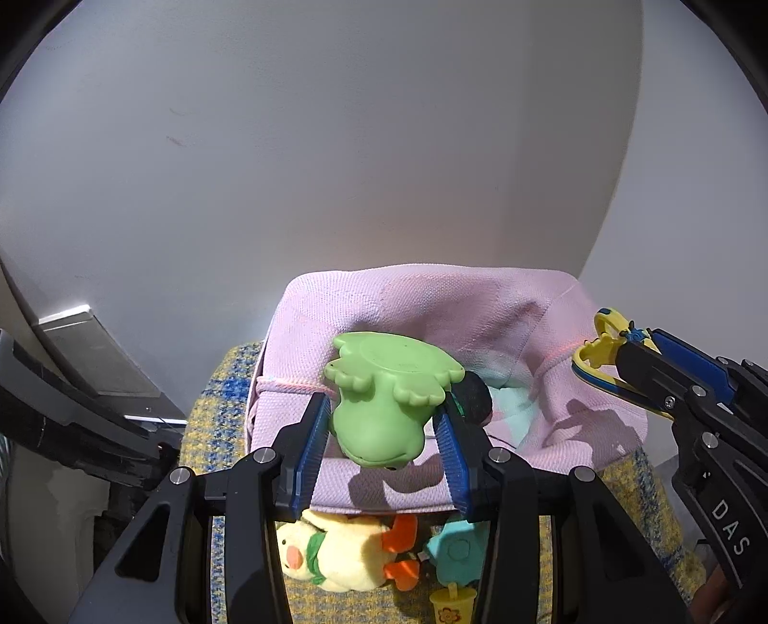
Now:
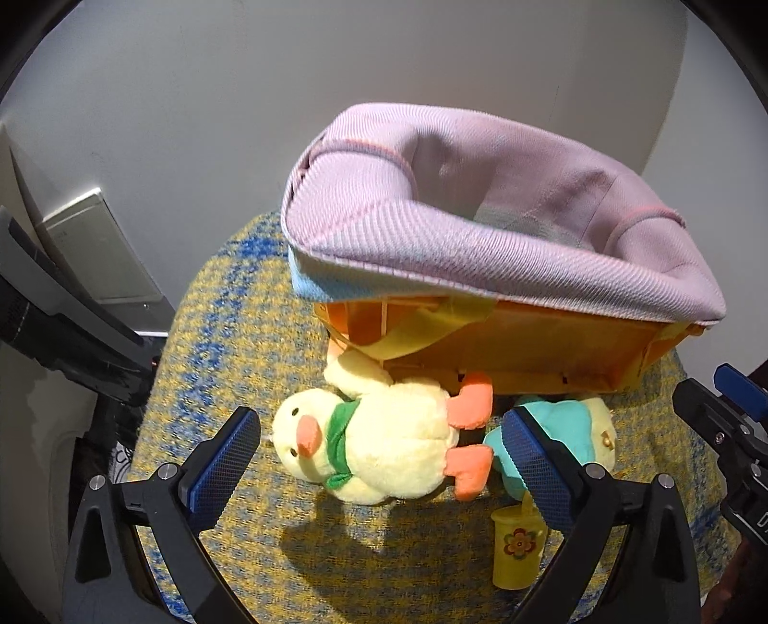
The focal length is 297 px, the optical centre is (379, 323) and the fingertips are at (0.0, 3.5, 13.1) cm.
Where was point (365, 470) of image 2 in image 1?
[332, 577]
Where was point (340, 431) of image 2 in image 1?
[314, 554]
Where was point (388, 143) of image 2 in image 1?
[312, 373]
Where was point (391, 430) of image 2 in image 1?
[345, 557]
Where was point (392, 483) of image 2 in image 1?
[351, 584]
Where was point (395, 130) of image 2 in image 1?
[320, 342]
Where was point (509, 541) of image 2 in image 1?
[440, 614]
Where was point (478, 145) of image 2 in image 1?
[406, 309]
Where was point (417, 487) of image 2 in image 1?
[368, 586]
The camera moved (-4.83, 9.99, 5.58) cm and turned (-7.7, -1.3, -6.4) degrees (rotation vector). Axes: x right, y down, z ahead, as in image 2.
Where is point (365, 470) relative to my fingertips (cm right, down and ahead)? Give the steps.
Same point in image 1: (332, 577)
Lens distortion: too large to triangulate
Estimated depth: about 14.5 cm
Right of the camera: about -0.8 cm
Down from the camera: about 7.9 cm
Offset = (right, down, depth) - fingertips = (-0.8, 7.9, 14.5) - (0.0, 3.5, 13.1) = (-0.8, 4.4, 1.4) cm
Between the fingers? no
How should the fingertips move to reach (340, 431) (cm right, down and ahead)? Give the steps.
Same point in image 1: (314, 554)
Lens distortion: too large to triangulate
Estimated depth: about 15.7 cm
Right of the camera: about -2.2 cm
Down from the camera: about 6.0 cm
Offset = (right, down, depth) - fingertips = (-2.2, 6.0, 15.7) - (0.0, 3.5, 13.1) = (-2.2, 2.5, 2.6) cm
Between the fingers? no
